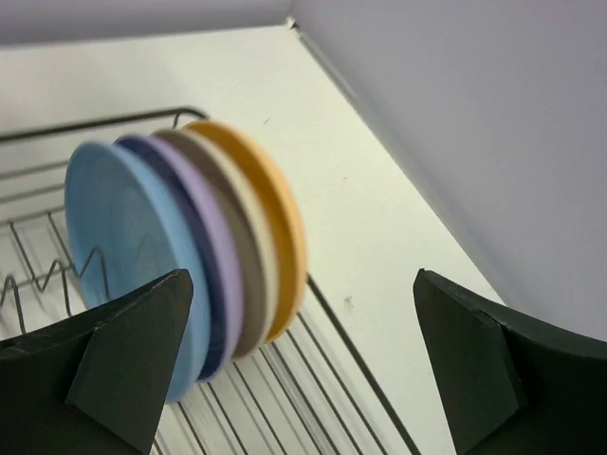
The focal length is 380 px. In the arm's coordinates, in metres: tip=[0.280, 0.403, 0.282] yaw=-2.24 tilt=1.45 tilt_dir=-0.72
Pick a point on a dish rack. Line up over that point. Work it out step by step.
Dish rack: at (285, 400)
Where the gripper would land: (225, 356)
Offset right in the image ≈ 0.097 m
Offset up in the image ≈ -0.001 m
Image right, in the arm's axes = (cos(yaw), sin(yaw)) = (cos(-2.24), sin(-2.24)) = (-0.620, -0.784)
Image up, in the arm's axes = (-sin(yaw), cos(yaw)) = (0.784, -0.620)
Move = offset right · image right + offset up · image up = 0.097 · (-0.620, -0.784) + (-0.001) · (0.784, -0.620) = (-0.061, -0.075) m
New position = tip + move = (0.280, 0.403) + (-0.061, -0.075) = (0.219, 0.328) m
Distance to move = √((-0.061)² + (-0.075)²) = 0.097 m
Lined up already (within 0.02 m)? 0.097 ≥ 0.02, so no
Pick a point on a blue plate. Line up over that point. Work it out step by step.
Blue plate: at (123, 212)
Where the gripper would land: (225, 356)
Offset right in the image ≈ -0.085 m
Offset up in the image ≈ 0.090 m
Image right, in the arm's axes = (cos(yaw), sin(yaw)) = (cos(-2.24), sin(-2.24)) = (-0.620, -0.784)
Image up, in the arm's axes = (-sin(yaw), cos(yaw)) = (0.784, -0.620)
Move = offset right · image right + offset up · image up = -0.085 · (-0.620, -0.784) + 0.090 · (0.784, -0.620) = (0.123, 0.011) m
New position = tip + move = (0.280, 0.403) + (0.123, 0.011) = (0.403, 0.414) m
Distance to move = √(0.123² + 0.011²) = 0.123 m
Lined up already (within 0.02 m)? 0.123 ≥ 0.02, so no
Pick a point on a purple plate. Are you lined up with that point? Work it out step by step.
Purple plate: at (191, 190)
Where the gripper would land: (225, 356)
Offset right in the image ≈ -0.046 m
Offset up in the image ≈ 0.079 m
Image right, in the arm's axes = (cos(yaw), sin(yaw)) = (cos(-2.24), sin(-2.24)) = (-0.620, -0.784)
Image up, in the arm's axes = (-sin(yaw), cos(yaw)) = (0.784, -0.620)
Move = offset right · image right + offset up · image up = -0.046 · (-0.620, -0.784) + 0.079 · (0.784, -0.620) = (0.090, -0.013) m
New position = tip + move = (0.280, 0.403) + (0.090, -0.013) = (0.370, 0.390) m
Distance to move = √(0.090² + (-0.013)²) = 0.091 m
Lined up (within 0.02 m)? 0.091 ≥ 0.02, so no
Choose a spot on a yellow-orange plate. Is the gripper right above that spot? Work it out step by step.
Yellow-orange plate: at (245, 152)
Where the gripper would land: (225, 356)
Offset right in the image ≈ -0.015 m (measured parallel to the ground, though from here the point appears right of the landing spot)
Offset up in the image ≈ 0.125 m
Image right, in the arm's axes = (cos(yaw), sin(yaw)) = (cos(-2.24), sin(-2.24)) = (-0.620, -0.784)
Image up, in the arm's axes = (-sin(yaw), cos(yaw)) = (0.784, -0.620)
Move = offset right · image right + offset up · image up = -0.015 · (-0.620, -0.784) + 0.125 · (0.784, -0.620) = (0.107, -0.066) m
New position = tip + move = (0.280, 0.403) + (0.107, -0.066) = (0.387, 0.337) m
Distance to move = √(0.107² + (-0.066)²) = 0.126 m
Lined up (within 0.02 m)? 0.126 ≥ 0.02, so no
